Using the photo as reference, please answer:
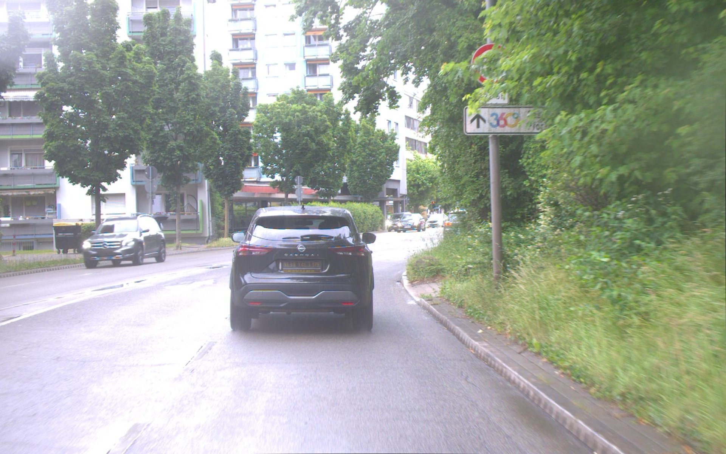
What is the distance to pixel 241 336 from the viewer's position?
15.4 metres

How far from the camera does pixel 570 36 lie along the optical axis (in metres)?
15.9

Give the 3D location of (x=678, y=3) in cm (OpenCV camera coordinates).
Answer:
(358, -245, 1458)

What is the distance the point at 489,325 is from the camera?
16.6 m

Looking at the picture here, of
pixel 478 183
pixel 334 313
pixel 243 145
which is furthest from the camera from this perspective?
pixel 243 145

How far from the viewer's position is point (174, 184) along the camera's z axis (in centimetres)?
6119

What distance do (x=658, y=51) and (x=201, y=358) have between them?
229 inches

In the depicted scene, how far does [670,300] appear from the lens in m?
10.7

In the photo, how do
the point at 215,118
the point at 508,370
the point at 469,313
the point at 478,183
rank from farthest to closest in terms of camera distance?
the point at 215,118 → the point at 478,183 → the point at 469,313 → the point at 508,370

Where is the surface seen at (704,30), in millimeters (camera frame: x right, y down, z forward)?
(3440, -1904, 12953)

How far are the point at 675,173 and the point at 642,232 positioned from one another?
980 mm

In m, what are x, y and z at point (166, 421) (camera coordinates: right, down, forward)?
(-1.47, 1.49, 9.79)

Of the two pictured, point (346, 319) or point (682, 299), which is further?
point (346, 319)

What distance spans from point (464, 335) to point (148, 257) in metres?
27.4

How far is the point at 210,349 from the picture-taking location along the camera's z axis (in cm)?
1511

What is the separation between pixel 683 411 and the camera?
26.8ft

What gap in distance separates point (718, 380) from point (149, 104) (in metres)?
43.2

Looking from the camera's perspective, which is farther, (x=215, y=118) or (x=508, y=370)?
(x=215, y=118)

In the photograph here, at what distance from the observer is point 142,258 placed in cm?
4251

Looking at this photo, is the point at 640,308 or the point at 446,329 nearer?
the point at 640,308

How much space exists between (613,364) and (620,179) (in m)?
3.83

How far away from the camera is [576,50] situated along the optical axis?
14.9m

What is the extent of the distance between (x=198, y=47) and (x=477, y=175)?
36144mm
